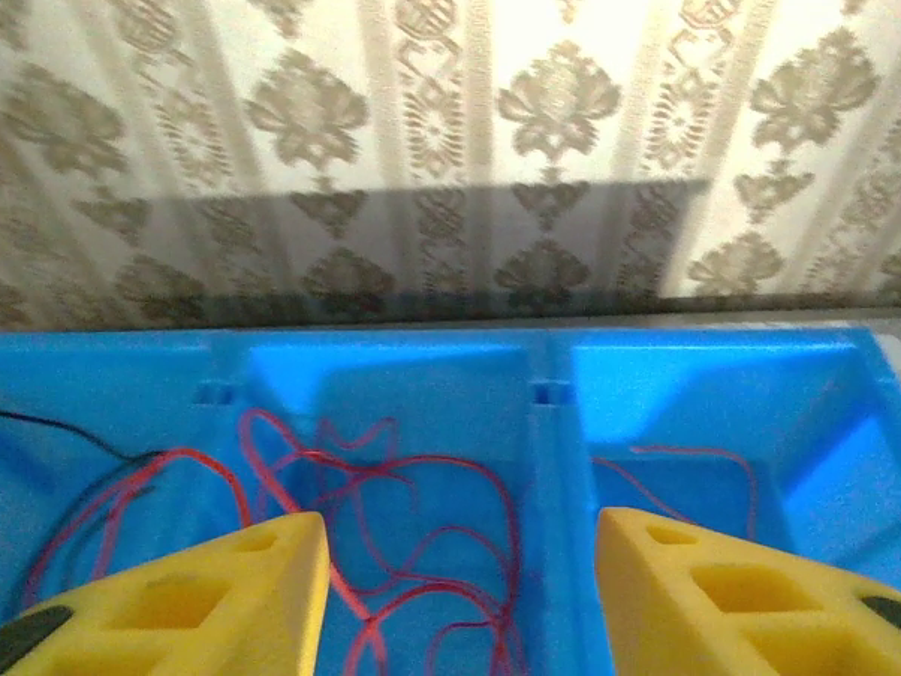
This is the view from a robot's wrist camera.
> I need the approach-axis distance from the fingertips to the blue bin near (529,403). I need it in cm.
14.7
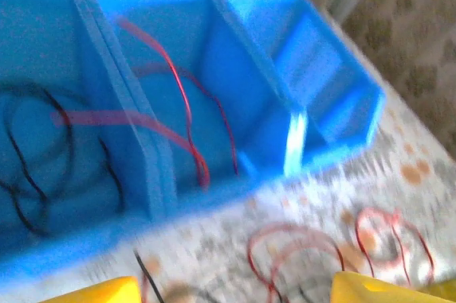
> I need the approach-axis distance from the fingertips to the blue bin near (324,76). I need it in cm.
40.0
